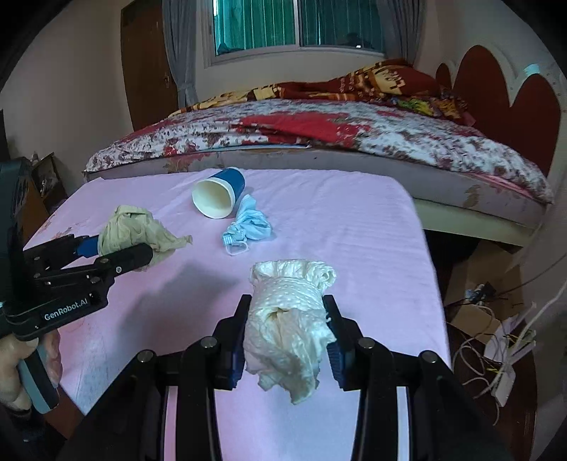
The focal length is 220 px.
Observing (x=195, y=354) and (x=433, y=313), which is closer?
(x=195, y=354)

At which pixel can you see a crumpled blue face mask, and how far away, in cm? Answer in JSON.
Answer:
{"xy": [248, 223], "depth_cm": 28.2}

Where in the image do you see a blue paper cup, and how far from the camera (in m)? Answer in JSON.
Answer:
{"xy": [220, 195], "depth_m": 0.327}

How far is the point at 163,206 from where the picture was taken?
1.283 ft

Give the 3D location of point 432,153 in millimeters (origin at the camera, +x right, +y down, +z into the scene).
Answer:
(355, -219, 404)

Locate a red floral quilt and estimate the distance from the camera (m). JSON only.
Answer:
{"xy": [319, 131], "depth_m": 0.460}

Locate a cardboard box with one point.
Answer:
[496, 326]

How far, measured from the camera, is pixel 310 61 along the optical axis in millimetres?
1339

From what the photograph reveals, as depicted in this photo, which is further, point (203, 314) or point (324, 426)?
point (203, 314)

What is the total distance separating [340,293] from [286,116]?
0.514 metres

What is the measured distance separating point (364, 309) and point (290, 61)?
1.995 m

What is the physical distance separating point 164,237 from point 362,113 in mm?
738

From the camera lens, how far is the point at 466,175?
40.2 centimetres

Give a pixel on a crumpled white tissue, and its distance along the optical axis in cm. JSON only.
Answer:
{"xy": [291, 319], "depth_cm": 8.4}

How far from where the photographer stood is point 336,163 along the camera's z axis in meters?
0.474

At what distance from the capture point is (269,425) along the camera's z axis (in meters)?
0.129

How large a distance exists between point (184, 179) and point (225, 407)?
48.4 cm

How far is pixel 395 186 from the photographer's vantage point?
382 millimetres

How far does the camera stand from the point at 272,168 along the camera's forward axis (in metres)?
0.512

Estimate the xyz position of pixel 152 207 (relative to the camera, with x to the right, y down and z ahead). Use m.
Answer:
(-0.278, -0.077, 0.393)

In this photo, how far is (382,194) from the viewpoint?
1.180 feet

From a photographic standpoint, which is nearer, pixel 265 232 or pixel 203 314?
pixel 203 314

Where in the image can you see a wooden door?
(149,64)
